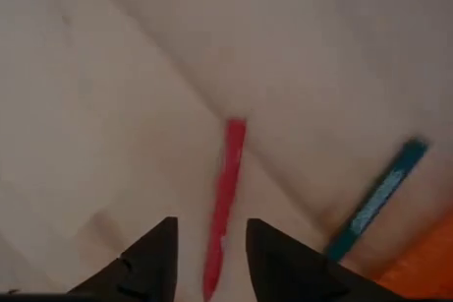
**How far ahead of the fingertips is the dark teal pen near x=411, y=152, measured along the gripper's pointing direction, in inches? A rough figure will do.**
2in.

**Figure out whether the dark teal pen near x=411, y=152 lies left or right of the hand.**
Right.

